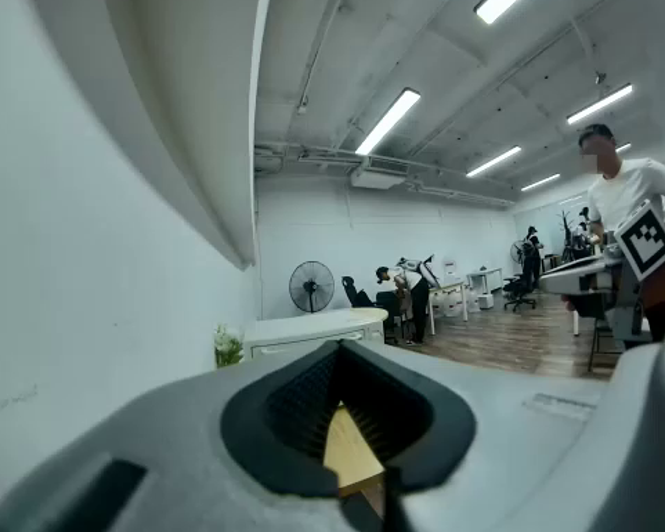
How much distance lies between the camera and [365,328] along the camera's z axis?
0.645m

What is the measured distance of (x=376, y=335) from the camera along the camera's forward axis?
65.1 cm

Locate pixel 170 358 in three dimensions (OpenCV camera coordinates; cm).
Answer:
(-30.7, 18.6, 33.3)

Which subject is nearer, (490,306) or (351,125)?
(351,125)

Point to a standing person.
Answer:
(618,188)

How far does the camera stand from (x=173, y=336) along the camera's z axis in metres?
0.362

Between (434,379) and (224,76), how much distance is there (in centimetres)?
42.8

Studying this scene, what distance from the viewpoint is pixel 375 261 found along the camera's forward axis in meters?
3.765

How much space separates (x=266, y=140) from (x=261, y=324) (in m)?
2.628

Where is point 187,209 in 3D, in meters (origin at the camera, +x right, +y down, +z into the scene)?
(-0.384, -0.141, 0.472)

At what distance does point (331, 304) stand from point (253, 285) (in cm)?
126.4

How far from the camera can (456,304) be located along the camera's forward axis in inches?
149.81

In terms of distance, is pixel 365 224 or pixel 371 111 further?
pixel 365 224

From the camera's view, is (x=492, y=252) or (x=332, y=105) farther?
(x=492, y=252)

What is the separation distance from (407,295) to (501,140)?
3534 millimetres

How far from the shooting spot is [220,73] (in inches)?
8.72

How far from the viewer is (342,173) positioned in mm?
3772

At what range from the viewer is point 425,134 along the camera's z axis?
2.849 m
